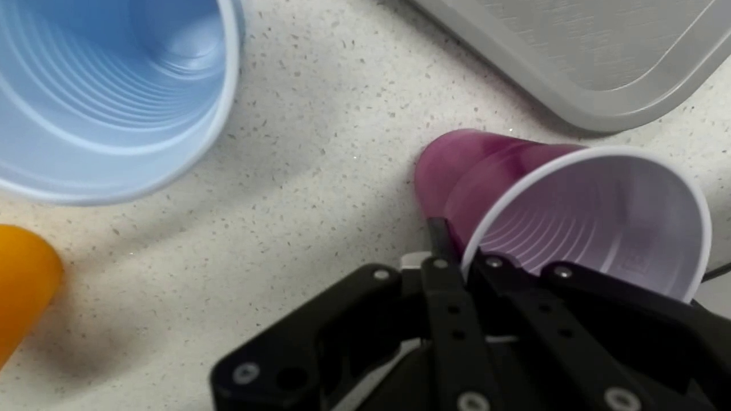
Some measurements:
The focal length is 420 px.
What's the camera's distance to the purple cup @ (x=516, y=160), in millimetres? 141 millimetres
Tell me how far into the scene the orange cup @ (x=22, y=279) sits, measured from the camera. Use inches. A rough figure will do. 9 inches
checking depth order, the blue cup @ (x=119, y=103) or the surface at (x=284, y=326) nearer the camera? the surface at (x=284, y=326)
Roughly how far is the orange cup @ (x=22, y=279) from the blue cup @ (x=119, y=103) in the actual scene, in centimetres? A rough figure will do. 13 centimetres
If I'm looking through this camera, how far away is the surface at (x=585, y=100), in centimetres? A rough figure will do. 23 centimetres
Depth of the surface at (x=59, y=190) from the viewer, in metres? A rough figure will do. 0.12 metres
